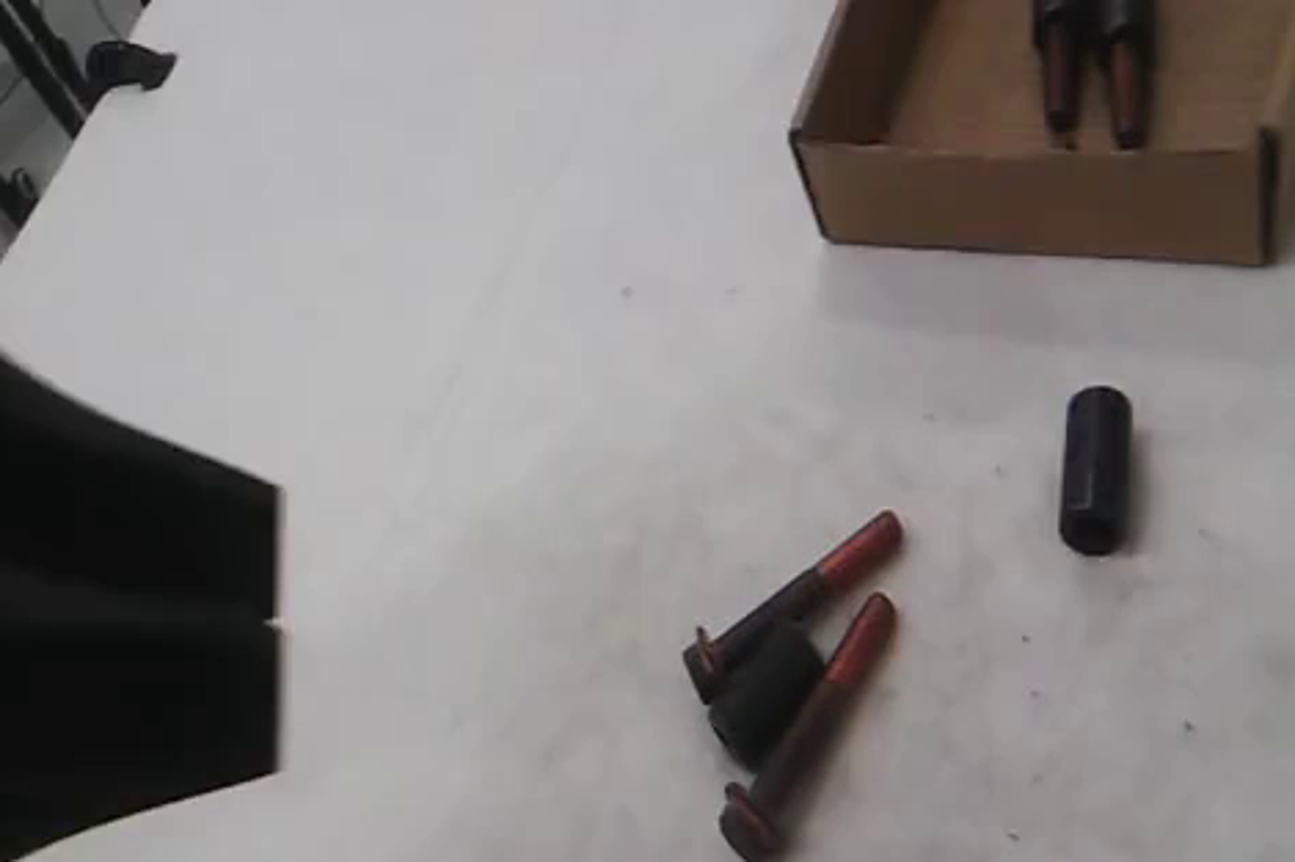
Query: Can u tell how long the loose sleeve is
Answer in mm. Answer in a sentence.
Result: My estimate is 43 mm.
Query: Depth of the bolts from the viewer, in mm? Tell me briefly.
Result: Depth: 345 mm.
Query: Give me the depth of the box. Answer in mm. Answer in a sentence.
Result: That's 381 mm.
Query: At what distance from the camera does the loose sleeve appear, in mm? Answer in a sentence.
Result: It's roughly 337 mm from the lens.
